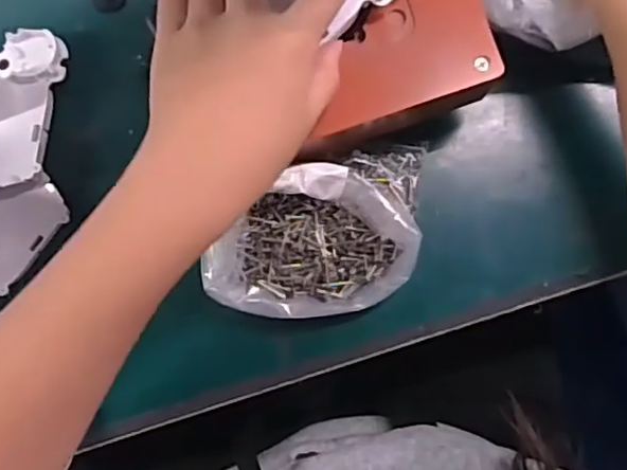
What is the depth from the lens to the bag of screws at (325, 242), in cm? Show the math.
Edge pixels: (200, 260), (421, 231)
Actual span across the view ~ 13.1 cm
Apparent span = sqrt((421 - 200)**2 + (260 - 231)**2) = 223 px
Focal length ~ 640 px
Distance from the camera = focal length * actual span / apparent span = 640 * 13.1 / 223 = 37.6 cm
